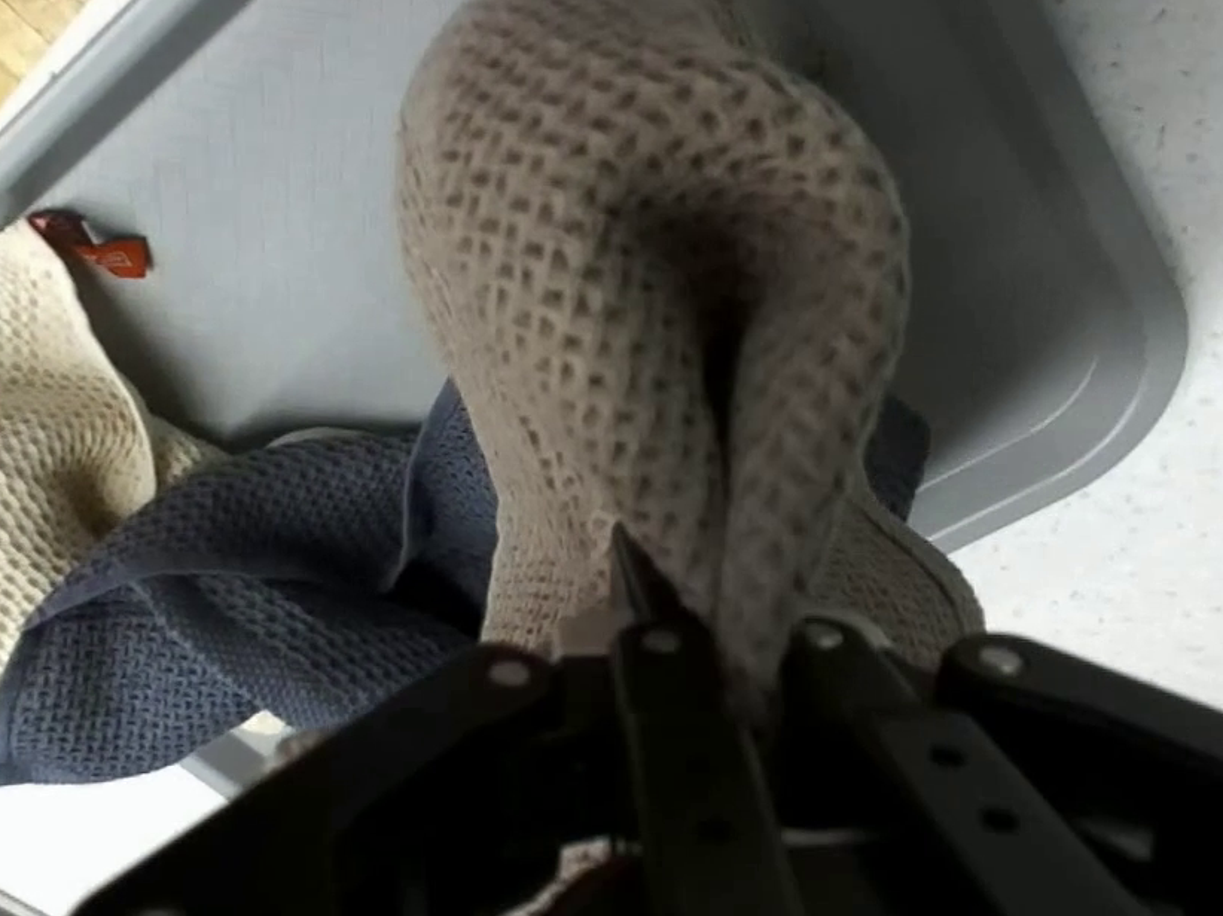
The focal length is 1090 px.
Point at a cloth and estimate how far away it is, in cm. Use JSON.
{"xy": [26, 455], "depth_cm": 32.9}
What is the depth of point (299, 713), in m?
0.330
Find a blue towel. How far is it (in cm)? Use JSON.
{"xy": [275, 594], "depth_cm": 33.8}
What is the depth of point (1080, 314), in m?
0.348
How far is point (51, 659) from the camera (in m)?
0.329
